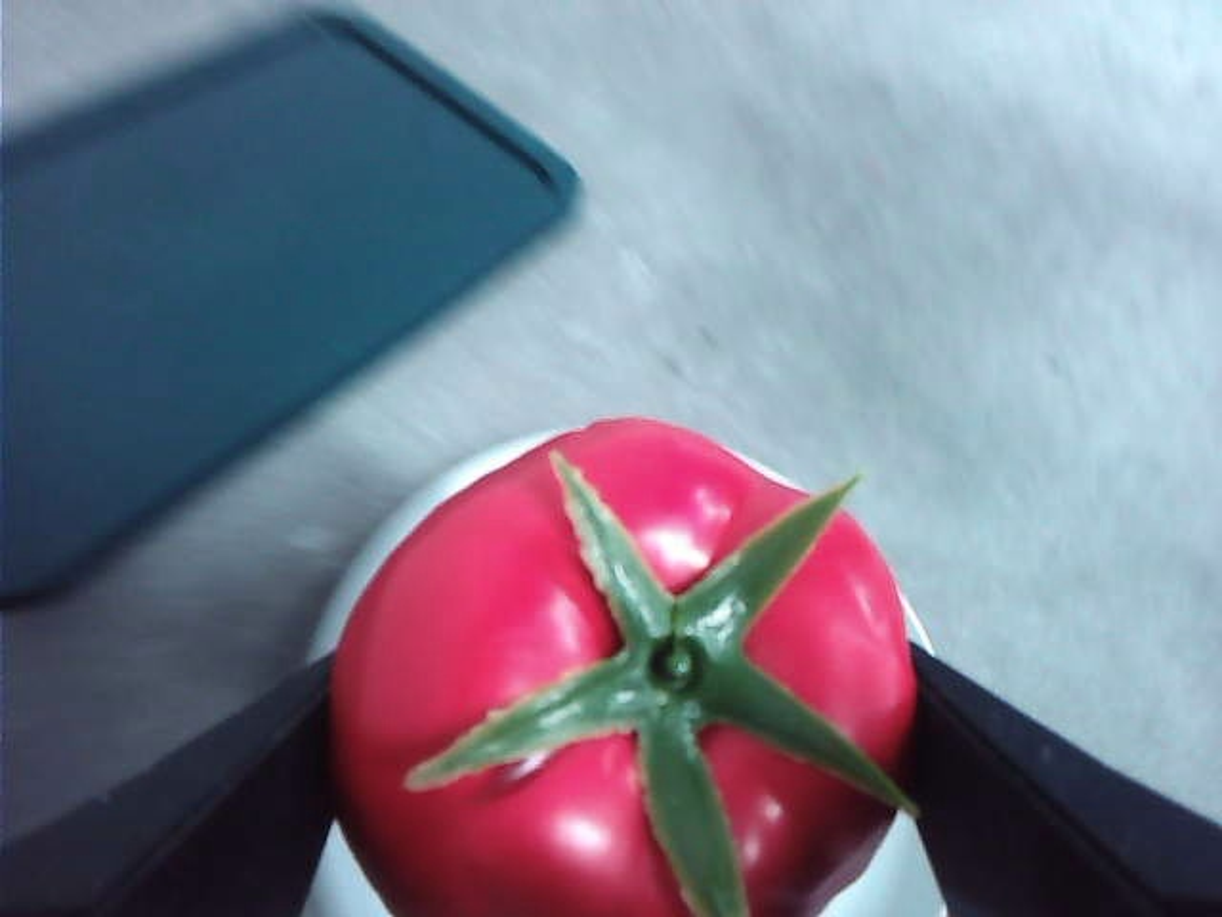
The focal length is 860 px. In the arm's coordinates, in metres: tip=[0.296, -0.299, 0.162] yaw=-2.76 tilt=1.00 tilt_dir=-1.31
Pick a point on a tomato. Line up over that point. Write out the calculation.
Tomato: pixel (485, 610)
Going straight down, the gripper lands at: (632, 667)
Gap right in the picture ~ -0.021 m
Gap up in the picture ~ 0.000 m
Picture right, in the arm's axes = (cos(yaw), sin(yaw)) = (cos(-2.76), sin(-2.76)) = (-0.928, -0.372)
Picture up, in the arm's axes = (-sin(yaw), cos(yaw)) = (0.372, -0.928)
Move = gap right * picture right + gap up * picture up = -0.021 * (-0.928, -0.372) + 0.000 * (0.372, -0.928) = (0.019, 0.008) m
Target = tip + move = (0.296, -0.299) + (0.019, 0.008) = (0.315, -0.291) m
Length of the move = sqrt(0.019**2 + 0.008**2) = 0.021 m
Lined up before moving (within 0.02 m)? 0.021 >= 0.02, so no
